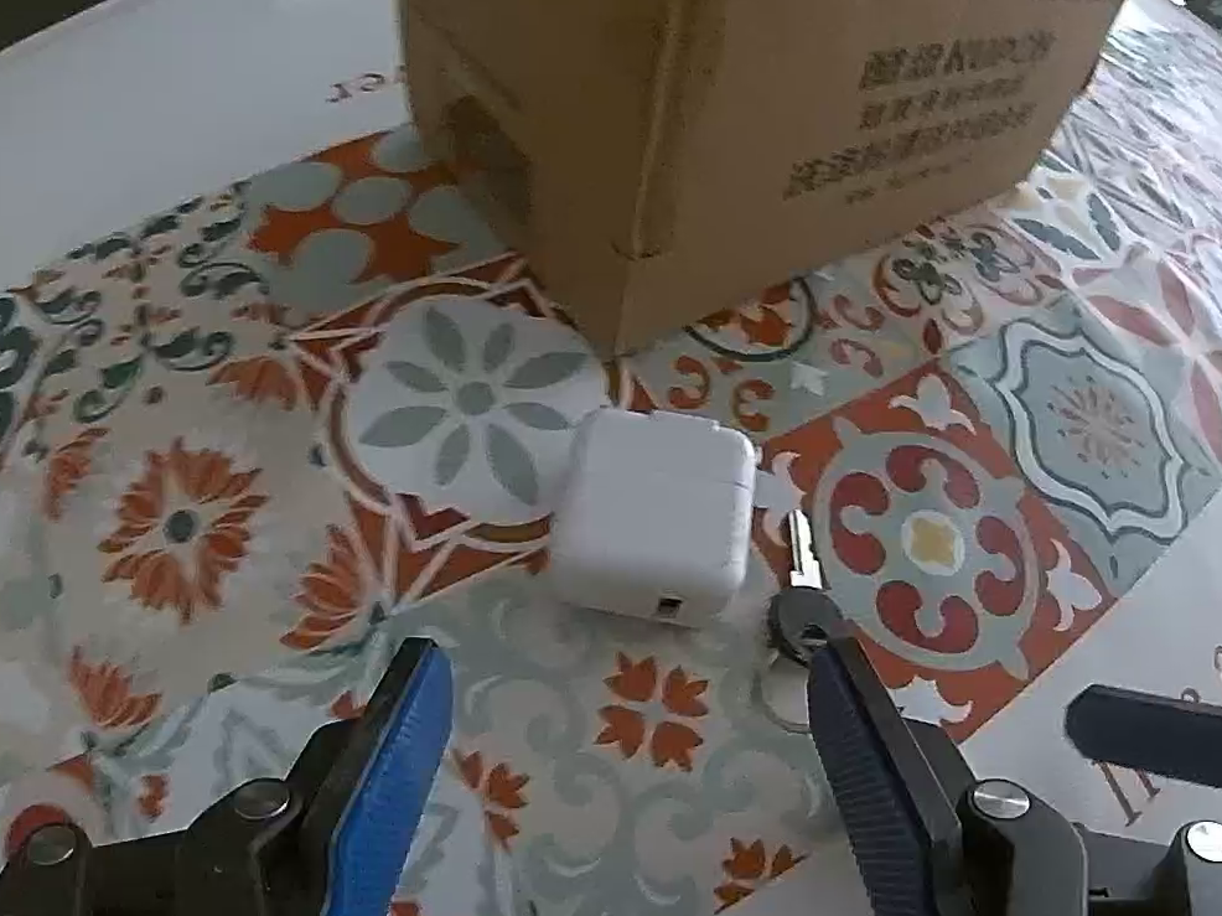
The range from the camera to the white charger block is 0.17 m.
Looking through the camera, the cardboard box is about 0.13 m away.
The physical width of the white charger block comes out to 0.04 m.
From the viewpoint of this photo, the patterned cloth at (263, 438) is 0.20 m away.
